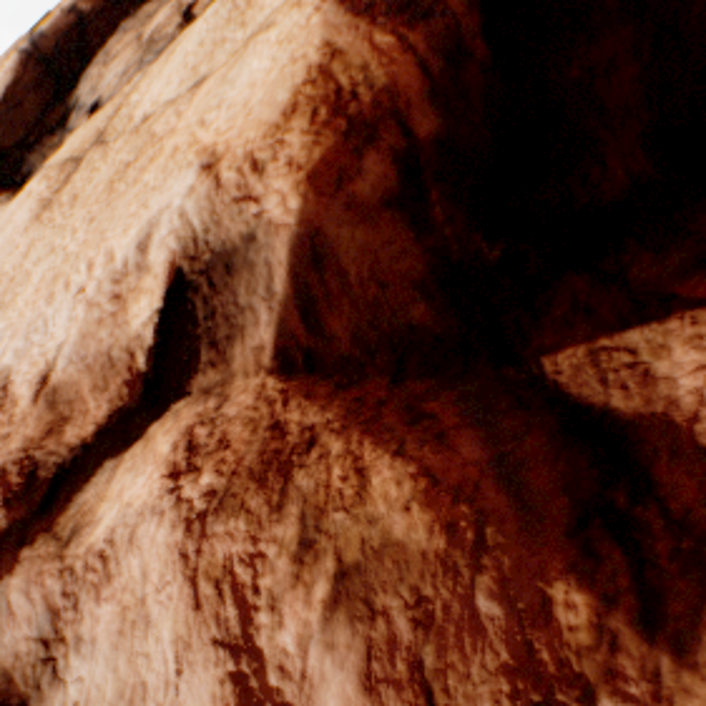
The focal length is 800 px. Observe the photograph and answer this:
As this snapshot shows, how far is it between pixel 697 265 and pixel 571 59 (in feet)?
3.82

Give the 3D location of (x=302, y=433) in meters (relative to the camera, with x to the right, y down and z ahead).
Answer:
(-0.19, 0.32, 3.05)

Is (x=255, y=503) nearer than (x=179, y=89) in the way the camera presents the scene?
Yes

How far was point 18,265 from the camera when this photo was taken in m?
5.69

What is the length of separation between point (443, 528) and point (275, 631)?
67 cm

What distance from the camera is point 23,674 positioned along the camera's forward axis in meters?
3.25

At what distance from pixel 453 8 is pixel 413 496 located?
230 centimetres

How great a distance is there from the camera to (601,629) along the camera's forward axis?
216cm

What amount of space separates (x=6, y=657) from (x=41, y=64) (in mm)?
7482

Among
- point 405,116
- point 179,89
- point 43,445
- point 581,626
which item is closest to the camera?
point 581,626

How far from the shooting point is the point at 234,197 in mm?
3745

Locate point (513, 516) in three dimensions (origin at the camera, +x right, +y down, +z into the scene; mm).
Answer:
(508, 523, 2470)

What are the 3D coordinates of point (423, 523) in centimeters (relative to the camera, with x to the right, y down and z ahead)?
(23, 56, 253)

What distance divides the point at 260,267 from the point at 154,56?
14.1 ft

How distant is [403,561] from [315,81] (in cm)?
230

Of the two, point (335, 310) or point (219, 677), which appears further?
point (335, 310)

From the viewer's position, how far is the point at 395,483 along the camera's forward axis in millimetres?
2646

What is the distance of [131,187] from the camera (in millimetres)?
4841

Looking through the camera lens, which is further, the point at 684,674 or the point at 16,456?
the point at 16,456

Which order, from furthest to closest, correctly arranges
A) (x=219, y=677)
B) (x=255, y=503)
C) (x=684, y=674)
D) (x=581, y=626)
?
(x=255, y=503), (x=219, y=677), (x=581, y=626), (x=684, y=674)

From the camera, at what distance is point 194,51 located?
5.64 meters

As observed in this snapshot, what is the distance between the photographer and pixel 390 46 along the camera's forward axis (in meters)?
3.82

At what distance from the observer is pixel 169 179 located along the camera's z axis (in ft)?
14.1
